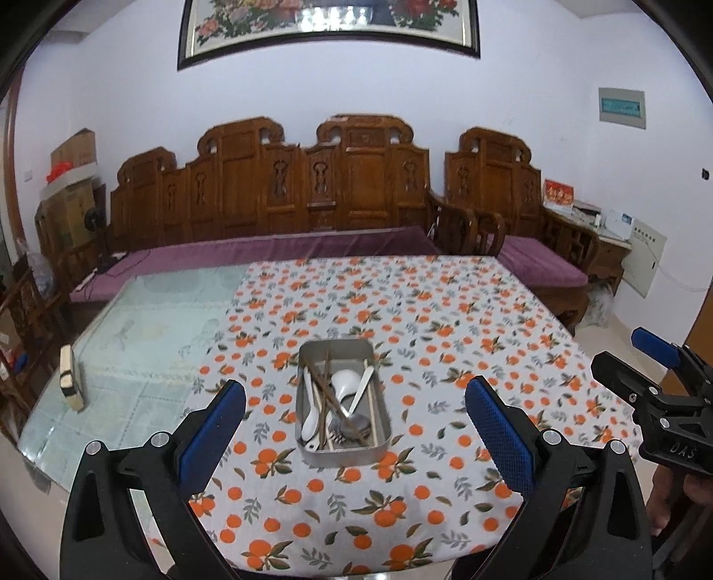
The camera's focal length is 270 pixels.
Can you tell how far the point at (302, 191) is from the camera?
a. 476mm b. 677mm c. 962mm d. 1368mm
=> d.
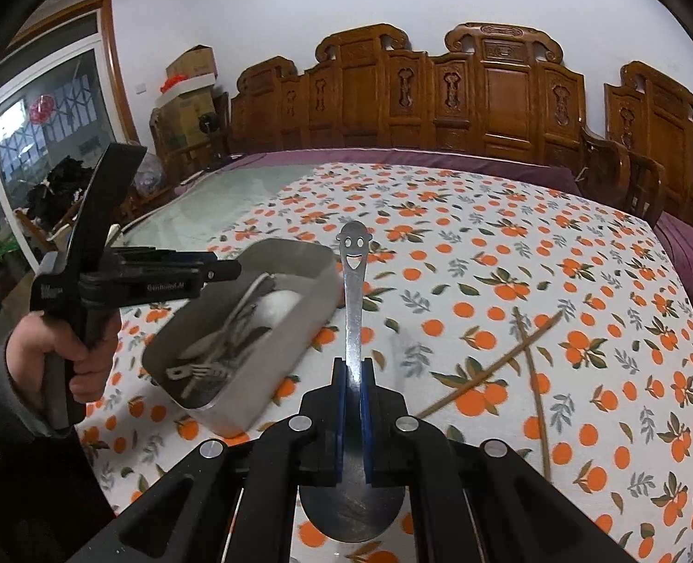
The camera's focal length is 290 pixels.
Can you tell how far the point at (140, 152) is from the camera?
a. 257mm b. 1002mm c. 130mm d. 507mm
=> c.
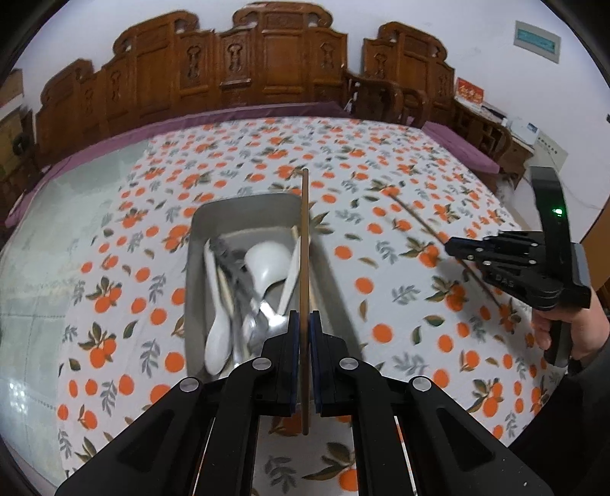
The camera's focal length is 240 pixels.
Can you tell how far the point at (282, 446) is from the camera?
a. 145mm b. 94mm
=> a.
